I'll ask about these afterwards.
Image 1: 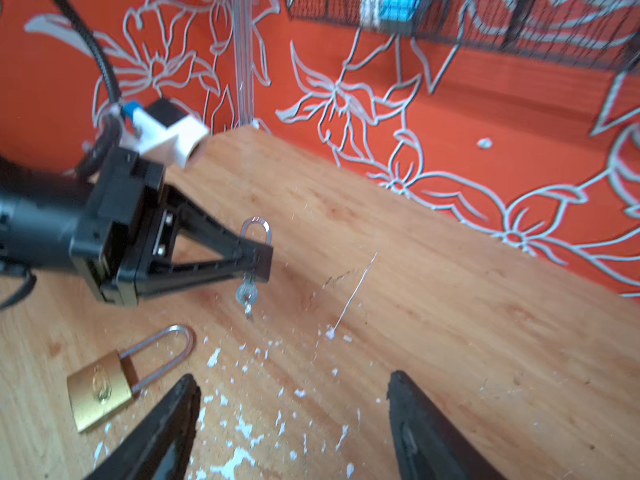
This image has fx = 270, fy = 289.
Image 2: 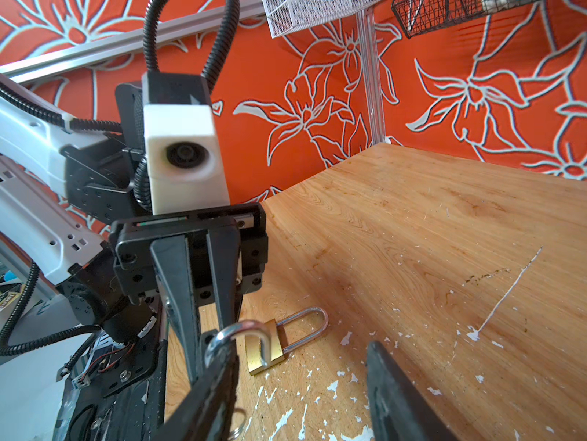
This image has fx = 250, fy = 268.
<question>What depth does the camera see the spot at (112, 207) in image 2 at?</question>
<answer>24.7 centimetres</answer>
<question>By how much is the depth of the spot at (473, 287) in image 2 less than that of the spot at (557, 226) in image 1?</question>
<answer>18.4 centimetres</answer>
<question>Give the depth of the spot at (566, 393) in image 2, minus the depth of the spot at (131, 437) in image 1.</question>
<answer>14.7 centimetres</answer>
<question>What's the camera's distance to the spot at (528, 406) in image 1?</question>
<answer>31.9 centimetres</answer>
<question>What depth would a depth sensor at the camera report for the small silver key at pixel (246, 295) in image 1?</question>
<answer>20.7 centimetres</answer>
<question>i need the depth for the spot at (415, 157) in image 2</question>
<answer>65.8 centimetres</answer>
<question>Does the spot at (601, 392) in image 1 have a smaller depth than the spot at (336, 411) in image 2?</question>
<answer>no</answer>
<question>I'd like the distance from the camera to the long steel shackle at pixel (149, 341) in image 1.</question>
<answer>29.4 centimetres</answer>
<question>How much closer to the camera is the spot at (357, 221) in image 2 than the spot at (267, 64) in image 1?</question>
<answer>19.9 centimetres</answer>
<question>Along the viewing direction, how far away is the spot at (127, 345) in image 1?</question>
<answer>29.0 centimetres</answer>
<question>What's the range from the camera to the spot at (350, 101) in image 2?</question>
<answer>78.3 centimetres</answer>
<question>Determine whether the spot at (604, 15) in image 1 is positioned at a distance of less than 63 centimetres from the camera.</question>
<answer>yes</answer>
